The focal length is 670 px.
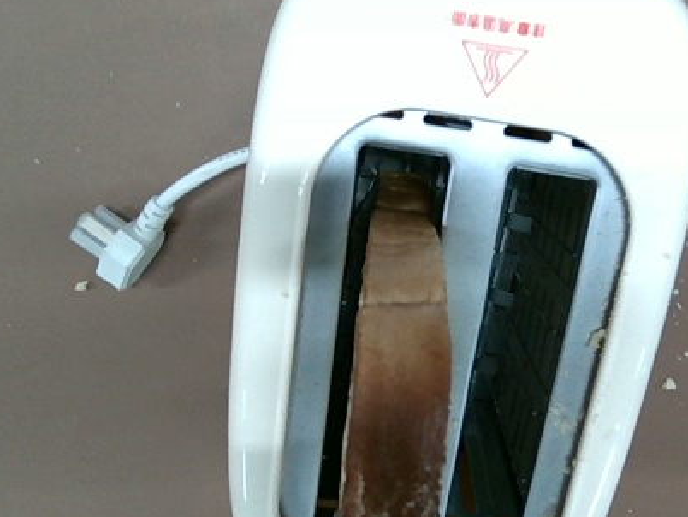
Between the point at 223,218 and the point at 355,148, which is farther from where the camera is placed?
the point at 223,218

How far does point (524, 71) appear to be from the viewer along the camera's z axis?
0.558 ft

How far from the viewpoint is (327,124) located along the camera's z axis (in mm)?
178

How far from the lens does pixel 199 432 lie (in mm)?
387

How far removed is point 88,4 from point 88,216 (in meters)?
0.101

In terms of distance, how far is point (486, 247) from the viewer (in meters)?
0.187

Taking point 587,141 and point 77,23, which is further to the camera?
point 77,23

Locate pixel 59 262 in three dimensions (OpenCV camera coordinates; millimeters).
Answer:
(-149, 3, 371)

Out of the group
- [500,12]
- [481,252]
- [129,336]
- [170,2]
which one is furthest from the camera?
[129,336]

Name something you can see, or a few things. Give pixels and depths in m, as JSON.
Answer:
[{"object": "toaster", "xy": [284, 221], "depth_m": 0.186}]

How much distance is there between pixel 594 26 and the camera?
16.7cm

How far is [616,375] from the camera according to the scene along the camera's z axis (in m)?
0.186

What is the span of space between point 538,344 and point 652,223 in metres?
0.053

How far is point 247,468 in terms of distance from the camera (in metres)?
0.208

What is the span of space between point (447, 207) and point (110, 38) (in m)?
0.228

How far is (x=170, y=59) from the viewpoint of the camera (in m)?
0.340

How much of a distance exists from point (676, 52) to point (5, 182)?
32.5 cm

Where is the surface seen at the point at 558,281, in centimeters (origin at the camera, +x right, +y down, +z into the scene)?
(6.5, 0.7, 19.5)
